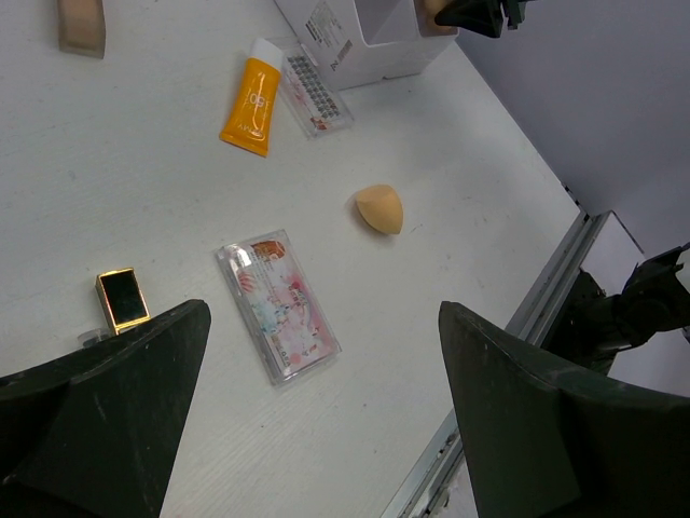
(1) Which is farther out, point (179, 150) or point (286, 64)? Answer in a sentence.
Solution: Of the pair point (179, 150) and point (286, 64), the one farther out is point (286, 64).
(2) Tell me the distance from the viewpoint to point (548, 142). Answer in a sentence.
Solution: In camera coordinates, point (548, 142) has a depth of 72.9 cm.
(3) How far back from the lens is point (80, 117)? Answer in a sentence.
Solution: The camera depth at point (80, 117) is 32.5 cm.
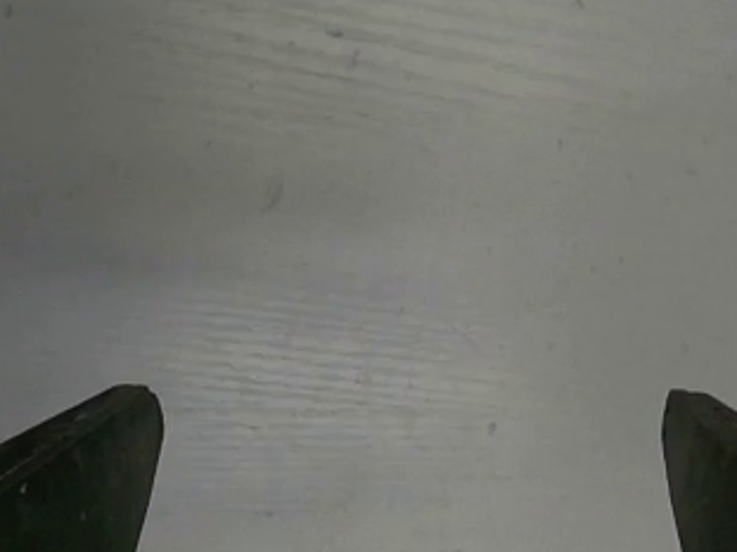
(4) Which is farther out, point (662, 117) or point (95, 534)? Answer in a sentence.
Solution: Of the pair point (662, 117) and point (95, 534), the one farther out is point (662, 117).
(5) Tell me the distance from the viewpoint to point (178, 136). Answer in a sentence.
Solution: In camera coordinates, point (178, 136) has a depth of 22.1 cm.
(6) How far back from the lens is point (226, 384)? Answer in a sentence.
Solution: The camera depth at point (226, 384) is 23.7 cm.
